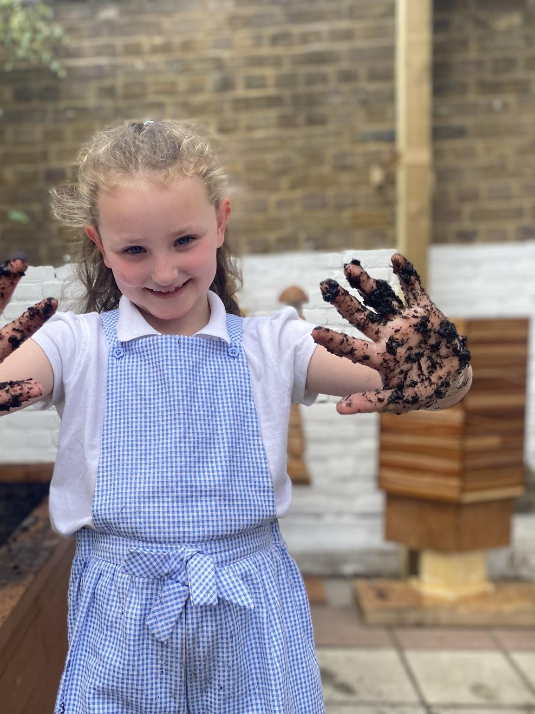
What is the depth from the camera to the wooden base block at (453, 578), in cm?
282.0
